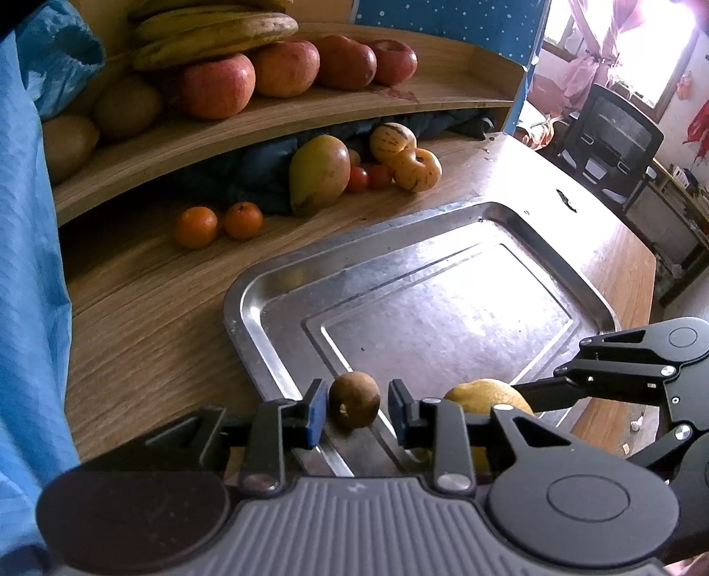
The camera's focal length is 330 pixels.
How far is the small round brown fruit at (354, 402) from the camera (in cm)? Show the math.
True size: about 2.9 cm
Edges: (354, 371), (354, 428)
Apparent size = 428 - 371 = 57 px
Distance = focal length * true size / apparent size = 330 * 2.9 / 57 = 16.8 cm
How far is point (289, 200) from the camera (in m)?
0.256
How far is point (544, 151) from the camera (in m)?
1.616
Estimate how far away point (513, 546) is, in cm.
3.7
